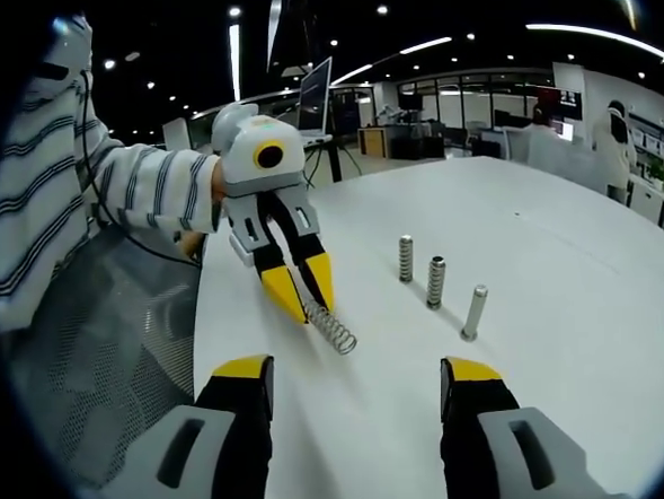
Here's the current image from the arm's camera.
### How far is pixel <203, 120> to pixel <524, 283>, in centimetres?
653.3 cm

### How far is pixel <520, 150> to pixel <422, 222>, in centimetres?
197.5 cm

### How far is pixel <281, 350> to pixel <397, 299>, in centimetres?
13.6 cm

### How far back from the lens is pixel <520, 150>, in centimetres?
146.3 cm

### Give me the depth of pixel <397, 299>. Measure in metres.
0.253 m

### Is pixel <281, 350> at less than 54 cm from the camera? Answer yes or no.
yes

